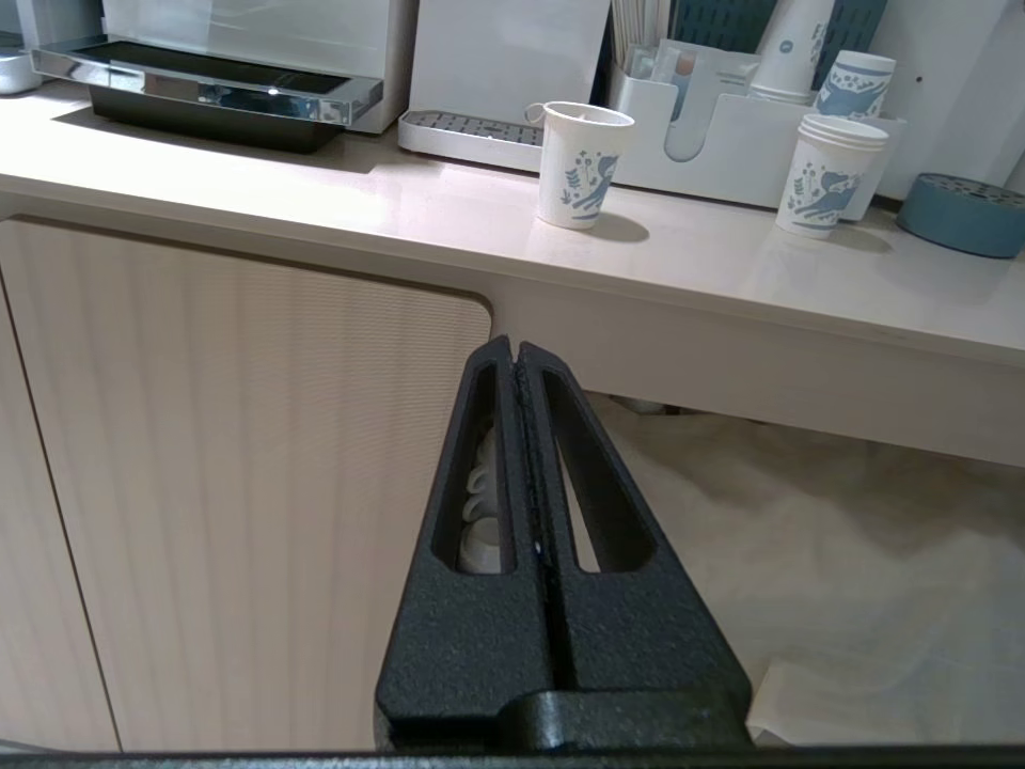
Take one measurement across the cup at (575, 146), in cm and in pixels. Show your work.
True size ≈ 10.7 cm
Edge pixels: (566, 226), (581, 103)
Apparent size = sqrt((581 - 566)^2 + (226 - 103)^2) = 124 px
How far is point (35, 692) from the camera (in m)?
0.931
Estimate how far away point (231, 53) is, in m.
0.715
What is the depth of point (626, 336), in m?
0.551
